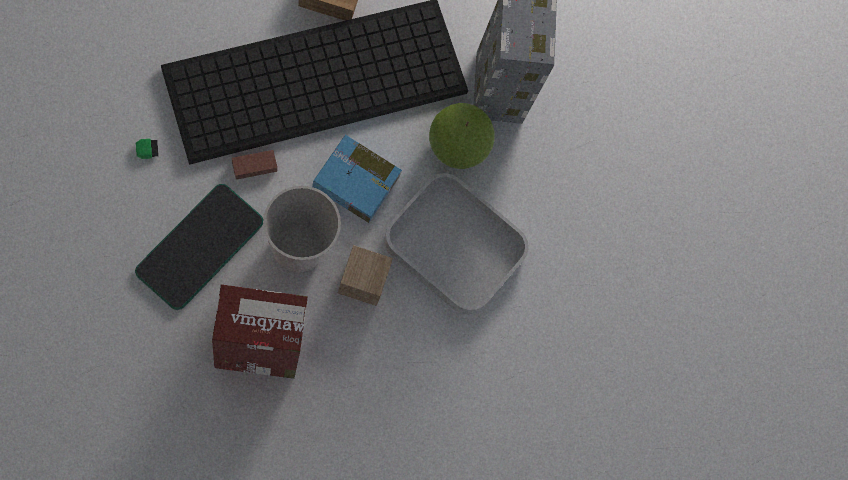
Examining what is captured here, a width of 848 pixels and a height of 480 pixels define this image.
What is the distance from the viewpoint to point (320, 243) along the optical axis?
1.69m

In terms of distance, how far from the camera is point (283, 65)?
68.16 inches

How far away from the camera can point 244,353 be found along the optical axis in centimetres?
153.2

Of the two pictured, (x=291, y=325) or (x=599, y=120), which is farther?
(x=599, y=120)

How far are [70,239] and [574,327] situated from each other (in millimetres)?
610

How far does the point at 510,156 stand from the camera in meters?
1.75

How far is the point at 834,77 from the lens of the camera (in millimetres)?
1843

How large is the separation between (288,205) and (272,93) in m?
0.17

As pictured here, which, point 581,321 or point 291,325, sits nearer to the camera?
point 291,325

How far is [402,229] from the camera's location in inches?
67.22

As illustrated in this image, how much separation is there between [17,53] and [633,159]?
0.77 meters

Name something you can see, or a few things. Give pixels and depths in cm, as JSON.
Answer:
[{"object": "tray", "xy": [456, 243], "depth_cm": 171.1}, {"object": "phone", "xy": [199, 246], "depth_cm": 166.4}]

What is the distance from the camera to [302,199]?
63.99 inches

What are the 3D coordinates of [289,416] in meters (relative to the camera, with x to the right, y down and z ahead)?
(-0.156, 0.205, 1.631)

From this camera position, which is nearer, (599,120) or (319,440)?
(319,440)

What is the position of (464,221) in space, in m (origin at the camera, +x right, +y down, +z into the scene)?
(0.050, -0.023, 1.720)

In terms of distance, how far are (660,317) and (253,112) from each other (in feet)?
1.83

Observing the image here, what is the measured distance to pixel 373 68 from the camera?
68.71 inches
